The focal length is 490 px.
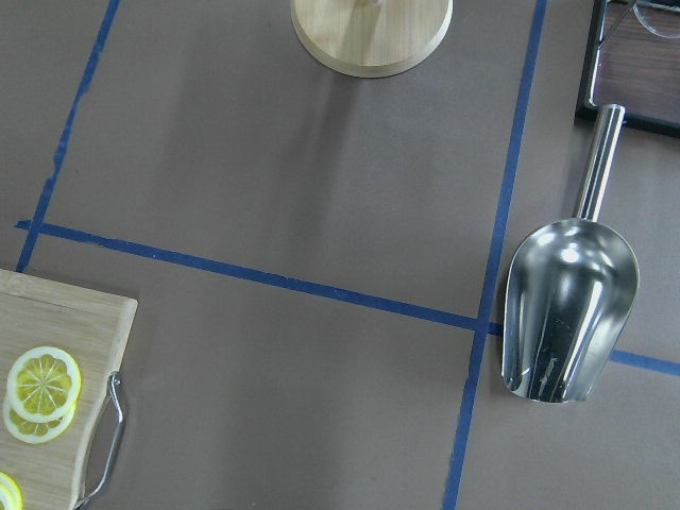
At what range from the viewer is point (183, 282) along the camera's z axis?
0.42 meters

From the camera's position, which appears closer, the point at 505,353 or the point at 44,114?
the point at 505,353

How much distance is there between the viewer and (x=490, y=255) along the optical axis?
0.42 metres

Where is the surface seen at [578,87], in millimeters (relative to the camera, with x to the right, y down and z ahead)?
(216, -151, 447)

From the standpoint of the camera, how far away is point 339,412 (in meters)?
0.40

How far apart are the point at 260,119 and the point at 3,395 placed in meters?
0.32

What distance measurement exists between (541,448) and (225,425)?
25.6 centimetres

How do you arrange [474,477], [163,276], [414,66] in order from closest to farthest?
[474,477], [163,276], [414,66]

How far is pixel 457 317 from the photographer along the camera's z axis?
1.356 feet

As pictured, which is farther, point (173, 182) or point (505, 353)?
point (173, 182)

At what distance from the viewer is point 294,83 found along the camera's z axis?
1.493 feet

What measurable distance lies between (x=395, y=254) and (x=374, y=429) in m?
0.15

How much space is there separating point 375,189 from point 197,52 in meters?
0.21

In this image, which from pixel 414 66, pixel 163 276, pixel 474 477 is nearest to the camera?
pixel 474 477

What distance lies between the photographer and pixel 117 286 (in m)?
0.43

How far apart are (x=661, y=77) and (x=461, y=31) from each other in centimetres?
18.2

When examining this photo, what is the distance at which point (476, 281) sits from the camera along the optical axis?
41.9 centimetres

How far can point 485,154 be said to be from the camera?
438 millimetres

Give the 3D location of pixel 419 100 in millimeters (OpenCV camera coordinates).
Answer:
(71, -140, 449)

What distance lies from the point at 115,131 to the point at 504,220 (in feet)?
1.18

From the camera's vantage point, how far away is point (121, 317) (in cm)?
40.9

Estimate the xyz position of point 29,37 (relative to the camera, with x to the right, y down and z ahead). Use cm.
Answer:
(-30.1, -20.8, 47.0)

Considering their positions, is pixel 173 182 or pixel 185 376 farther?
pixel 173 182
